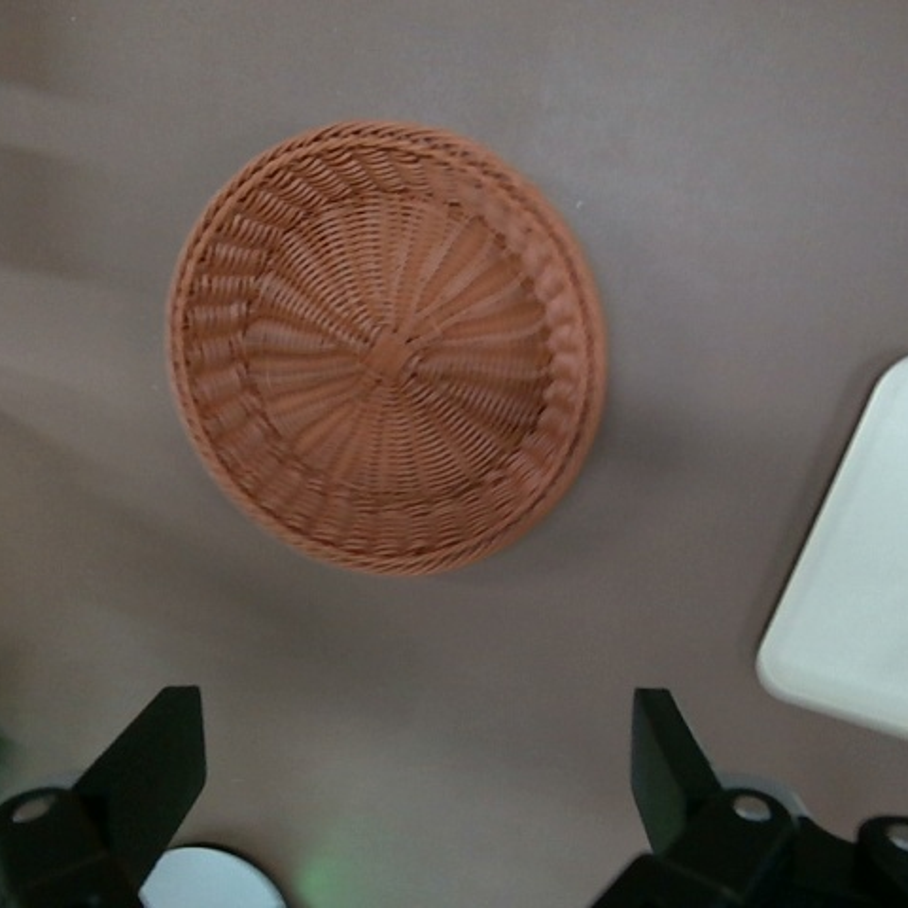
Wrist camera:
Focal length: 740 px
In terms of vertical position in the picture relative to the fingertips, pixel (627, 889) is further down.
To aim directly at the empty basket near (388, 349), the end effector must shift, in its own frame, up.
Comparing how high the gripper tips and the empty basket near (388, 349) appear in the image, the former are lower.
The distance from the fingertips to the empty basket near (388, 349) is 37.7 centimetres.
